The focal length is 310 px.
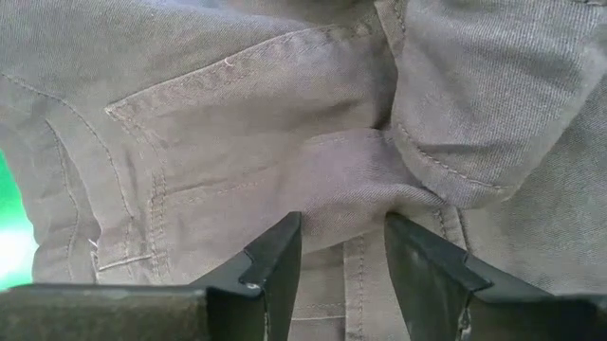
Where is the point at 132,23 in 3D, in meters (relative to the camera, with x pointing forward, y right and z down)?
(0.123, -0.070, -0.061)

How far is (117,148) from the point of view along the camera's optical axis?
0.492ft

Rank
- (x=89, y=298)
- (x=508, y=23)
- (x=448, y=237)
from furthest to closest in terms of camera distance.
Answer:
1. (x=448, y=237)
2. (x=508, y=23)
3. (x=89, y=298)

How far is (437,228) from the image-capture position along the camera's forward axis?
0.356ft

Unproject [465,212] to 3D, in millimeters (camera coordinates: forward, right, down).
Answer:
(106, 55, 14)

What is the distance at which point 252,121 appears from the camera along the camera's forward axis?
0.423 ft

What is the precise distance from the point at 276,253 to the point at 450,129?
0.060 m

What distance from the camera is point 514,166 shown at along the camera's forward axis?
0.083 meters

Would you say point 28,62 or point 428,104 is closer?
point 428,104

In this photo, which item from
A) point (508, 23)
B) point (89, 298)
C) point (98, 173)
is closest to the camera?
point (89, 298)

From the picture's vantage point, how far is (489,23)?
0.074 meters

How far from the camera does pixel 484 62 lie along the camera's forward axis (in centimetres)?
7.7

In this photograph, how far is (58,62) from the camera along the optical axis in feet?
0.457

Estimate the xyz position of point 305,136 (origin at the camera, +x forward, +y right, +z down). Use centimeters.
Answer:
(12.7, 0.0, -1.5)

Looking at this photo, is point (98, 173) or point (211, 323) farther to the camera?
point (98, 173)

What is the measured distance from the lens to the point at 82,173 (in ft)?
0.523

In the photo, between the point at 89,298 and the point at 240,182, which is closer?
the point at 89,298

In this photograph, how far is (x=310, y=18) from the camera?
0.118 m

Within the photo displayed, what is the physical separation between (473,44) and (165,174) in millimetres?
134

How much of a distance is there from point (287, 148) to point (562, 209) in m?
0.099

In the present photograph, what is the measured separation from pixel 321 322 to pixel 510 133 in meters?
0.099

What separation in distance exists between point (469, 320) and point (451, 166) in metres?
0.048

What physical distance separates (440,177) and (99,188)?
0.162 m
